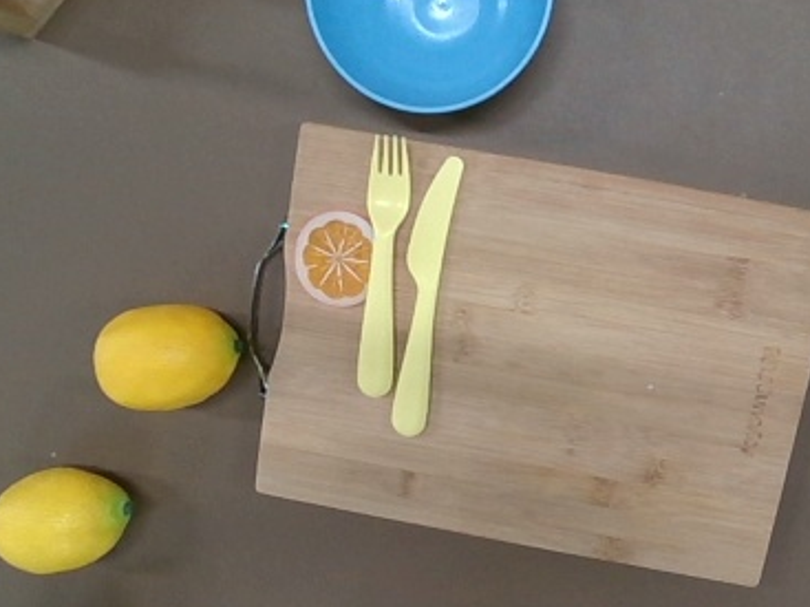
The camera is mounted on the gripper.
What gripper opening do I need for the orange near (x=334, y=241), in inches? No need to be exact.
About 2 inches.
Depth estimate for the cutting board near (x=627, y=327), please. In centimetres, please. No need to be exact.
About 52 centimetres.
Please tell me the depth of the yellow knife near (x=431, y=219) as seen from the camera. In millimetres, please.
About 516 millimetres.
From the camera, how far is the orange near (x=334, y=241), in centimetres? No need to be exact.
About 52 centimetres.
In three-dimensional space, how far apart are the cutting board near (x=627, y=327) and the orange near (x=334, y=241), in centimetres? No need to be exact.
About 19 centimetres.
